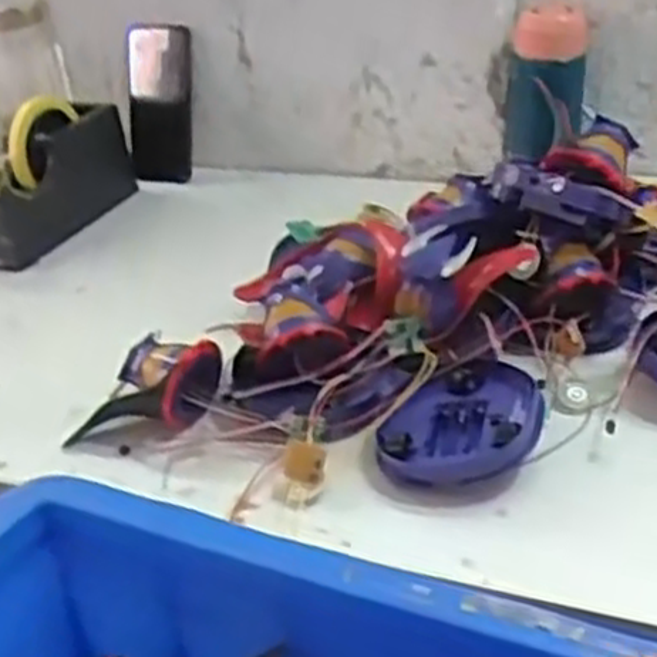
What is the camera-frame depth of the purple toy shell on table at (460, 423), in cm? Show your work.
Edge pixels: (380, 466), (541, 392)
Real span across the line of sight: about 11.4 cm
Span in pixels = sqrt((541 - 380)^2 + (466 - 392)^2) = 177 px
Focal length: about 1040 px
Distance = focal length * real span / span in pixels = 1040 * 11.4 / 177 = 67.0 cm
